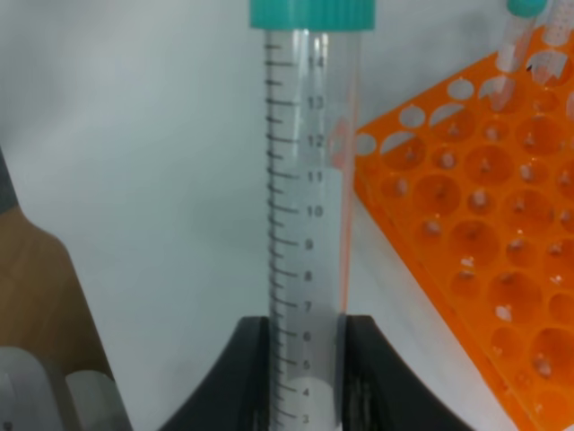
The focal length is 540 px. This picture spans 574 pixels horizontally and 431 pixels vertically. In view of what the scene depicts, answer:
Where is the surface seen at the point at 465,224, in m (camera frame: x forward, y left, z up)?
(0.291, -0.094, -0.005)

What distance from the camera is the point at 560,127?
0.946ft

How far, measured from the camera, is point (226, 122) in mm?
411

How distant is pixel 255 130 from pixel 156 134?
7.7 cm

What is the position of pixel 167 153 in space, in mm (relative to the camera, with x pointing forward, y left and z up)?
(410, 91, 47)

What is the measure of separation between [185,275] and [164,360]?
5.7 cm

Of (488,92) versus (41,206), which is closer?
(488,92)

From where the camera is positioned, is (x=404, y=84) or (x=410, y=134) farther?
(x=404, y=84)

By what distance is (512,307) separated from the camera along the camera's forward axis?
275mm

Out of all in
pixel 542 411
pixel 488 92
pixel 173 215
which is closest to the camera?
pixel 542 411

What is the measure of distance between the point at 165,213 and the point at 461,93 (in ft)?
0.701

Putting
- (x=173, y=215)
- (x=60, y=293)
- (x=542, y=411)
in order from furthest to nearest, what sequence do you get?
(x=60, y=293), (x=173, y=215), (x=542, y=411)

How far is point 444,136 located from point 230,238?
157 mm

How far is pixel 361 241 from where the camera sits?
0.361 m

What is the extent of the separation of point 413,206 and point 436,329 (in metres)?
0.083

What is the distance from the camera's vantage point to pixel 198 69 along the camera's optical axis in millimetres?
432

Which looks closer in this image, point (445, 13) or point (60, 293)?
point (445, 13)

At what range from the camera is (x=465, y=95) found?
31.4cm

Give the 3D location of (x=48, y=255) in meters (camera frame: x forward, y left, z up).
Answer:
(0.887, 0.386, -0.063)

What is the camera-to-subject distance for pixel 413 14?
1.350 feet

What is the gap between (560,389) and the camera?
0.262 m

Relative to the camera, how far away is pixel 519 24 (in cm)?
25.2

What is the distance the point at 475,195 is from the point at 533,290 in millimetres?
57
